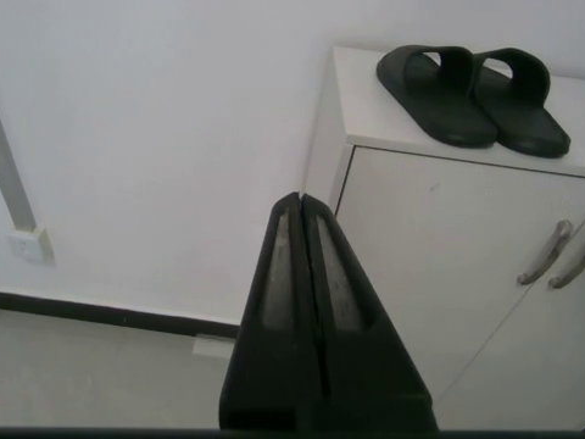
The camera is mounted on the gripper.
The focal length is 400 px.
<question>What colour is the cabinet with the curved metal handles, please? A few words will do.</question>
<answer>White</answer>
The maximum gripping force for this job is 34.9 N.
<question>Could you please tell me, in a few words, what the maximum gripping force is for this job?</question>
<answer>34.9 N</answer>
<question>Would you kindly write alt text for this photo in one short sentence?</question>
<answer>A robot gripper points towards a cabinet with a pair of dark slippers on top.</answer>
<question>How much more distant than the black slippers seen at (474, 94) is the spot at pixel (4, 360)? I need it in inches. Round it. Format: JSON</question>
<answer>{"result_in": 18}</answer>
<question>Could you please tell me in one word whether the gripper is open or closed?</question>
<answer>Closed</answer>
